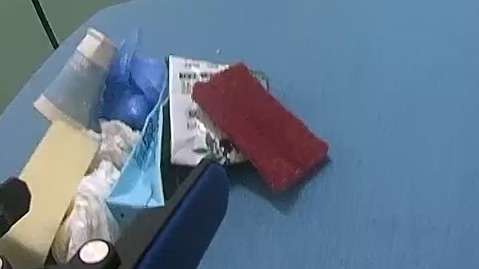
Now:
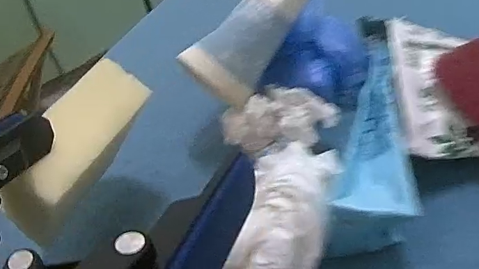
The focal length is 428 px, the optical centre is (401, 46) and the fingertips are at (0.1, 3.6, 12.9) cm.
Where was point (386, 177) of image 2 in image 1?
[150, 181]
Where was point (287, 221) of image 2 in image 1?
[82, 215]
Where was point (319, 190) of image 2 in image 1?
[106, 193]
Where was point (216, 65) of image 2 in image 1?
[55, 109]
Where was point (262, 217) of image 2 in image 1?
[73, 214]
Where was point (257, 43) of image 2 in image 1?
[81, 88]
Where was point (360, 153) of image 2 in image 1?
[140, 165]
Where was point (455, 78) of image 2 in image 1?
[210, 100]
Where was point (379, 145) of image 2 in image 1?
[152, 158]
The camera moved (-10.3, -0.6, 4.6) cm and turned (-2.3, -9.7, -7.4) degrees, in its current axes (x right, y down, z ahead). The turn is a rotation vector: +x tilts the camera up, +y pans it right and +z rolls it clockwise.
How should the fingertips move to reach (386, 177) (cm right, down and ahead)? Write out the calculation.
In image 1: (150, 181)
Lens distortion: too large to triangulate
Estimated depth ≈ 17.1 cm
Right of the camera ≈ -0.6 cm
Down from the camera ≈ 5.4 cm
From the fingertips = (right, down, depth) - fingertips = (-0.6, 5.4, 17.1) - (0.1, 3.6, 12.9) = (-0.7, 1.8, 4.2) cm
Between the fingers? no
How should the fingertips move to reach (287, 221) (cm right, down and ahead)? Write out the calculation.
In image 1: (82, 215)
Lens distortion: too large to triangulate
Estimated depth ≈ 15.2 cm
Right of the camera ≈ -4.5 cm
Down from the camera ≈ 6.8 cm
From the fingertips = (right, down, depth) - fingertips = (-4.5, 6.8, 15.2) - (0.1, 3.6, 12.9) = (-4.6, 3.2, 2.3) cm
Between the fingers? no
